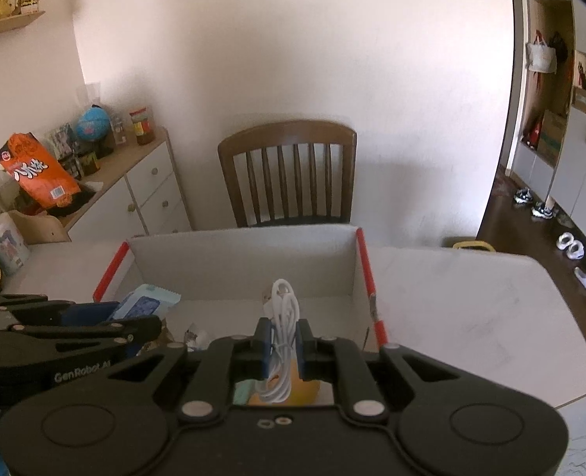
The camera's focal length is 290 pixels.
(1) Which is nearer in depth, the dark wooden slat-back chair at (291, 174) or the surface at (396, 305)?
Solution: the surface at (396, 305)
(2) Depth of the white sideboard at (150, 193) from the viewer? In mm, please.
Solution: 901 mm
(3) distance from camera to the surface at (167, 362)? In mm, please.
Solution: 73 mm
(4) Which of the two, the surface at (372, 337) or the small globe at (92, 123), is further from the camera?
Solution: the small globe at (92, 123)
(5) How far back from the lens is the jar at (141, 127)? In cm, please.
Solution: 89.1 cm
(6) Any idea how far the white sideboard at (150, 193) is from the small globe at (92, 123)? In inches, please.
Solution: 15.1 in
